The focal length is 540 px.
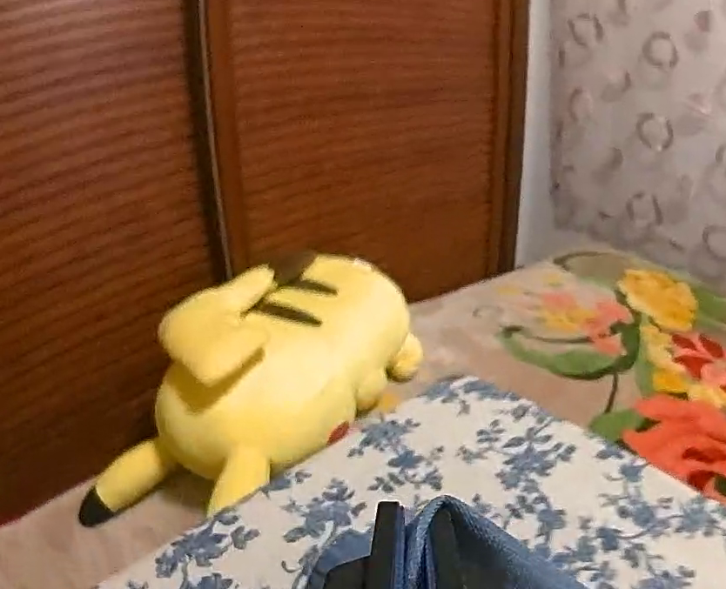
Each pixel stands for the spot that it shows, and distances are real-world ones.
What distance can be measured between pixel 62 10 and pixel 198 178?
347 millimetres

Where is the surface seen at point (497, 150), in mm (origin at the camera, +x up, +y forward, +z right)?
(346, 1204, 307)

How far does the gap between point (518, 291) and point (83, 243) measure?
2.829 feet

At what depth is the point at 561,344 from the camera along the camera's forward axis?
3.054 ft

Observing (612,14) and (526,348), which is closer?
(526,348)

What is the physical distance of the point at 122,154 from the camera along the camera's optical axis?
69.8 centimetres

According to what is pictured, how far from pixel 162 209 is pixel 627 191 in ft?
5.819

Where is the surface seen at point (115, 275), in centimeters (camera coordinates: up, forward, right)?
(3.9, 74.1, -36.8)

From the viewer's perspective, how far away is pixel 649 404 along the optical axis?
31.82 inches

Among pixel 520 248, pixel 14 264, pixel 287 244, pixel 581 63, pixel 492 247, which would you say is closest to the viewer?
pixel 14 264

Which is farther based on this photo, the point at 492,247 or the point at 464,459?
the point at 492,247

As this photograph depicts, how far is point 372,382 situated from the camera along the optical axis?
2.337 feet

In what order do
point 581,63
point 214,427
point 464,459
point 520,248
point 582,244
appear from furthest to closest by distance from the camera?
point 520,248
point 582,244
point 581,63
point 214,427
point 464,459

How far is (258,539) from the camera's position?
308 mm

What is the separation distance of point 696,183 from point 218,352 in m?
1.822

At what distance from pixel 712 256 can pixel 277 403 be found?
5.925ft

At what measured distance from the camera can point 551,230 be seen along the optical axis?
2238 millimetres

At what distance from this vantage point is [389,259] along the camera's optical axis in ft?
3.516

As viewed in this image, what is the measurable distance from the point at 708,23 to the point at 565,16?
585 millimetres

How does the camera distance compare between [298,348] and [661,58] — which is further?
[661,58]

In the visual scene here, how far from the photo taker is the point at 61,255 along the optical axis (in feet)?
2.210

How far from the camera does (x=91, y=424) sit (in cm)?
76.5

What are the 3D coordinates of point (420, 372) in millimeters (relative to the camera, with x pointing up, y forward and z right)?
(-118, 806, 88)
